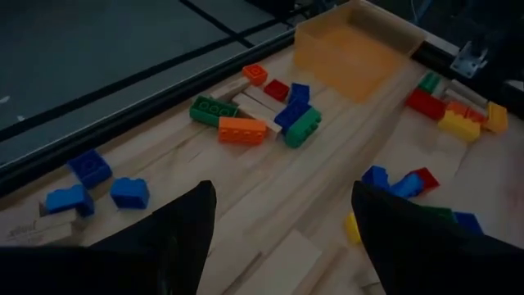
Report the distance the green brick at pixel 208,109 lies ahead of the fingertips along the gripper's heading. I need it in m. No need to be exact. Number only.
0.29
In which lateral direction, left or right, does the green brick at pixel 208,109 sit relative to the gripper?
left
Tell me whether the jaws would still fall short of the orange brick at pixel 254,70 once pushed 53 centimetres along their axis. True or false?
false
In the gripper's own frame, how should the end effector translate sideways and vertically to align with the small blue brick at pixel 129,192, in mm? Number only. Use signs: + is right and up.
(-152, -82)
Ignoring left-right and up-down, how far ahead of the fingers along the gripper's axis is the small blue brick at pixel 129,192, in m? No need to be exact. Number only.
0.15
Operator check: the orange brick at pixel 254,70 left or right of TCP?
left
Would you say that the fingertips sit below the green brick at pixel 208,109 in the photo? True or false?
true
